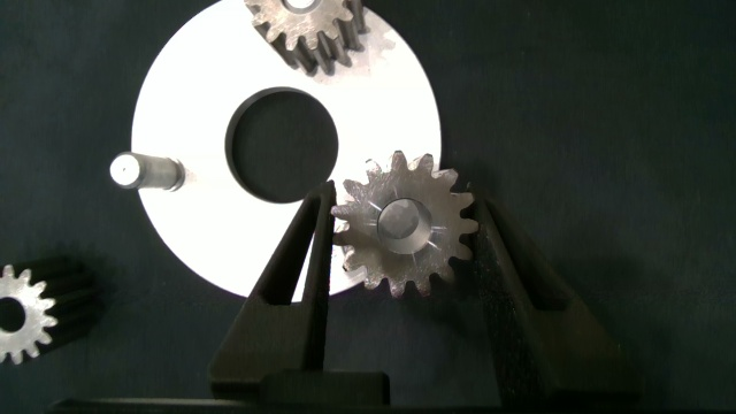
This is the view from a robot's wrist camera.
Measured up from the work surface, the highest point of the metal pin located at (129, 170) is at 0.035 metres.
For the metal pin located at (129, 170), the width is 0.012 metres.
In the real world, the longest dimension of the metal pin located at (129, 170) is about 0.028 metres.
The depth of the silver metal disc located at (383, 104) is 0.156 metres.
